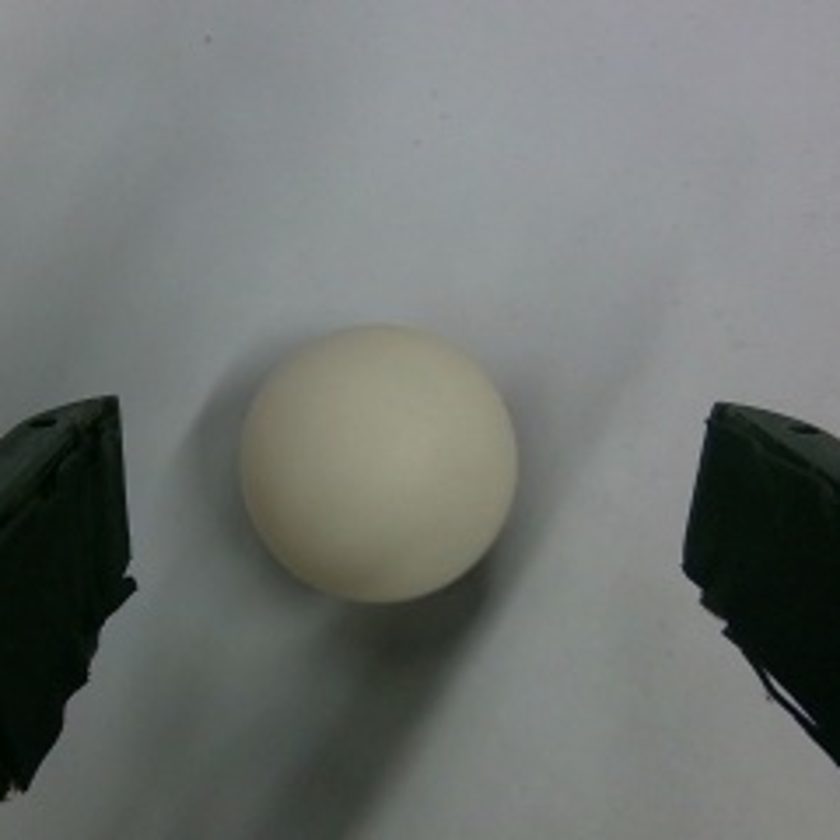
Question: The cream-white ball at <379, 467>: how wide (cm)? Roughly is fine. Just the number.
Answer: 4

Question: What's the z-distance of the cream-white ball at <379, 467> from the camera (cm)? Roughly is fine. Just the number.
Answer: 9

